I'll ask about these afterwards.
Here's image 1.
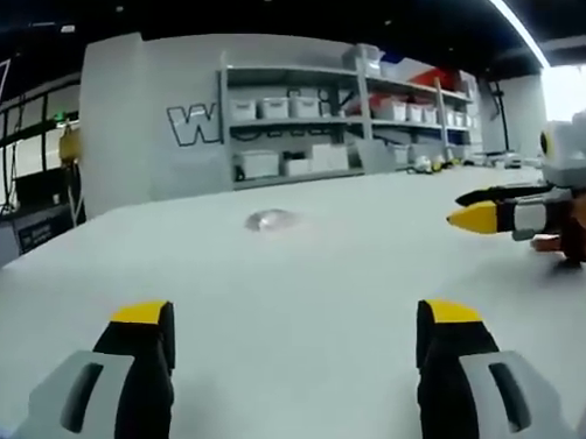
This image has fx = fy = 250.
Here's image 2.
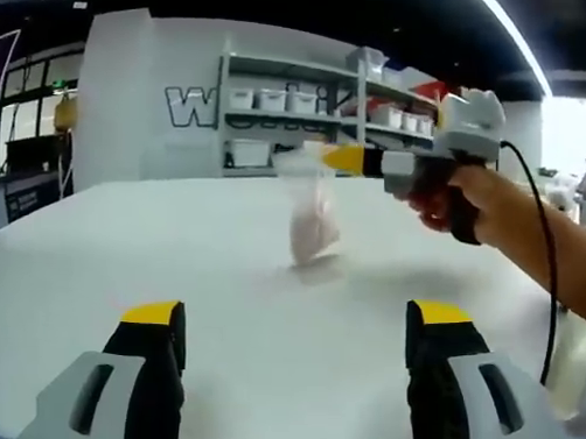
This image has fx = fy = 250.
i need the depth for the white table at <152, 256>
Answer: 0.9 feet
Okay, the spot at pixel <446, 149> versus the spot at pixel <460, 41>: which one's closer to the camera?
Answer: the spot at pixel <446, 149>
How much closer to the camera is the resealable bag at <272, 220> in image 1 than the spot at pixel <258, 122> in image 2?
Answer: 7.6 feet
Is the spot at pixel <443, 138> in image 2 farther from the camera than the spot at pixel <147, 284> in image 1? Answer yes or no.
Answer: no
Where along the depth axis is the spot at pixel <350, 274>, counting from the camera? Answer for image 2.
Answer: 0.9 feet
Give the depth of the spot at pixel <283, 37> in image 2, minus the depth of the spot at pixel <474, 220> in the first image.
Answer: 7.9 feet
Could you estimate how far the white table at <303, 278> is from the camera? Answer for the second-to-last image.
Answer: 0.8 feet
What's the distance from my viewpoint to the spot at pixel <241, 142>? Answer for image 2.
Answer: 7.8 feet
